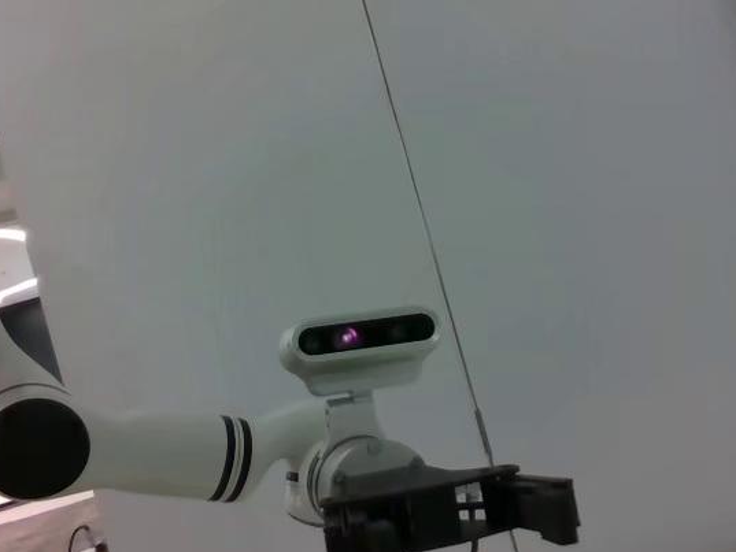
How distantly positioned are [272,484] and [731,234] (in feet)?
1.83

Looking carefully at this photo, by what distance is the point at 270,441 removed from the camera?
23.86 inches

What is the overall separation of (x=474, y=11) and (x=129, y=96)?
0.38 metres

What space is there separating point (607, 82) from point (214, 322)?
0.49 meters

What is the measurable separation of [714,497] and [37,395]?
2.303ft

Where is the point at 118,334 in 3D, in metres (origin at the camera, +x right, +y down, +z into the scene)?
(-0.265, 0.063, 0.884)

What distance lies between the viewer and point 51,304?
0.89 m

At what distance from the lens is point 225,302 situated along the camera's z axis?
2.910ft

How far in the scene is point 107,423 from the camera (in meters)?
0.55

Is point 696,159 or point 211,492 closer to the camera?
point 211,492

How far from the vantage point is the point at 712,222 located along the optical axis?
90.2 cm

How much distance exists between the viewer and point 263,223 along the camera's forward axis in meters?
0.89

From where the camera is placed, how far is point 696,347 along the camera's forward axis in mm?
900

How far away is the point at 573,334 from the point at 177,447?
0.49 m

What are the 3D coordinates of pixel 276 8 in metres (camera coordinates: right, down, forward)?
(-0.098, -0.286, 0.895)

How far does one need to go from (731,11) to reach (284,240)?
0.54 m

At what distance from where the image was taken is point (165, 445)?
0.56 m

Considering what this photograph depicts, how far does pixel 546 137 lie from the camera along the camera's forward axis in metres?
0.90

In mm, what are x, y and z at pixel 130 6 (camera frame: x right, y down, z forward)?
(-252, -287, 893)

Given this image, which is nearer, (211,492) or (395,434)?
(211,492)
